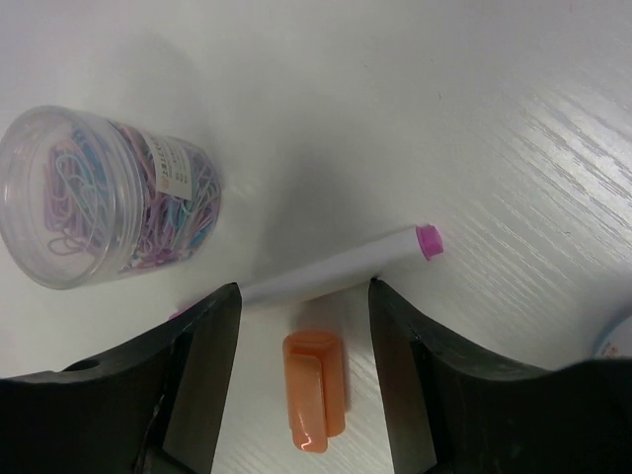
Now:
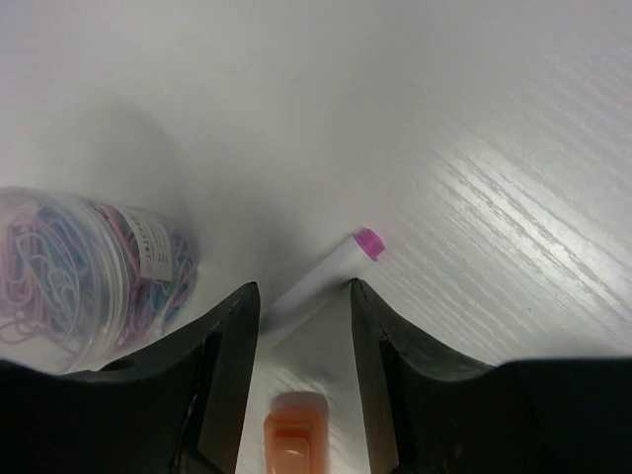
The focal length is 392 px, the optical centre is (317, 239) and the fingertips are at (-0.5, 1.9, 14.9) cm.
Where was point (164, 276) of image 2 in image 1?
[183, 195]
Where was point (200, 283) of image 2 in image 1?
[226, 209]
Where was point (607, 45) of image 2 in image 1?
out of view
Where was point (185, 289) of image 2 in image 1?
[209, 213]
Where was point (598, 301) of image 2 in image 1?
out of view
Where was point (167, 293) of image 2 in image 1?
[188, 212]
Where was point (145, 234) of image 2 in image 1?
[163, 153]
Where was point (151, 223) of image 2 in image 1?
[171, 145]
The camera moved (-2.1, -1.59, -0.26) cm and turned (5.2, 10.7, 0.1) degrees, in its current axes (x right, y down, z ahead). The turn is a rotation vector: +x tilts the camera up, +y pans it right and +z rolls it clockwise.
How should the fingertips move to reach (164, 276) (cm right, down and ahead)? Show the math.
In image 1: (183, 195)
Lens distortion: small
Corrected for the turn = (183, 195) rotated by (-5.2, -10.7, -0.1) degrees = (96, 229)
Shift in x = 96 − 164 = -68 px
Pixels from centre = 96 − 317 = -221 px
Depth = (focal length × move right − pixels from centre × move ahead) ÷ shift = (392 × (-2.1) − (-221) × (-0.26)) ÷ (-68) = (-823.2 − 57.46) ÷ (-68) = -880.66 ÷ (-68) = 13.0 cm
Right of the camera = (x − centre x) × depth ÷ focal length = (164 − 317) × 13.0 ÷ 392 = -5.1 cm
Down from the camera = (y − centre y) × depth ÷ focal length = (276 − 239) × 13.0 ÷ 392 = 1.2 cm
Offset = (right, down, depth) − fingertips = (-5.1, 1.2, 13.0) − (-0.5, 1.9, 14.9) = (-4.6, -0.7, -1.9) cm
Between the fingers? no
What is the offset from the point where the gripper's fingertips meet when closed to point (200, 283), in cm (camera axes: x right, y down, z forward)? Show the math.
In image 1: (226, 209)
Lens distortion: small
Corrected for the turn = (226, 209) rotated by (-5.2, -10.7, -0.1) degrees = (145, 244)
Shift in x = 145 − 200 = -55 px
Pixels from centre = 145 − 317 = -172 px
Depth = (focal length × move right − pixels from centre × move ahead) ÷ shift = (392 × (-2.1) − (-172) × (-0.26)) ÷ (-55) = (-823.2 − 44.72) ÷ (-55) = -867.92 ÷ (-55) = 15.8 cm
Right of the camera = (x − centre x) × depth ÷ focal length = (200 − 317) × 15.8 ÷ 392 = -4.7 cm
Down from the camera = (y − centre y) × depth ÷ focal length = (283 − 239) × 15.8 ÷ 392 = 1.8 cm
Offset = (right, down, depth) − fingertips = (-4.7, 1.8, 15.8) − (-0.5, 1.9, 14.9) = (-4.2, -0.1, 0.9) cm
Between the fingers? maybe
